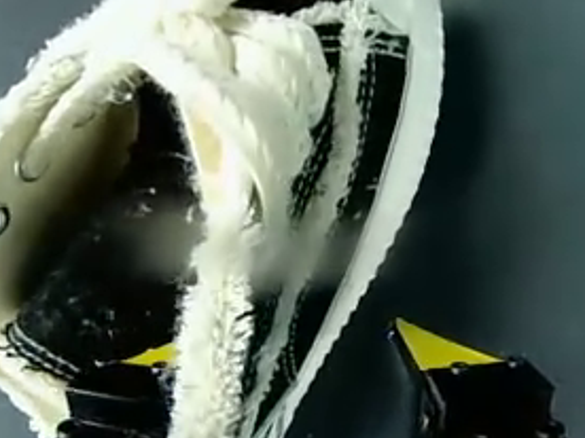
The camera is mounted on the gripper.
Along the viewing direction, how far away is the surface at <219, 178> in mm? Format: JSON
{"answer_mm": 70}
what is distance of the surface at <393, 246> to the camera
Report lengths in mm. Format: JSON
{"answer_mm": 148}
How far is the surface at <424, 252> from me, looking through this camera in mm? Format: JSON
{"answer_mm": 146}
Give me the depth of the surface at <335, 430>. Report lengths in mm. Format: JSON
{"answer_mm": 157}
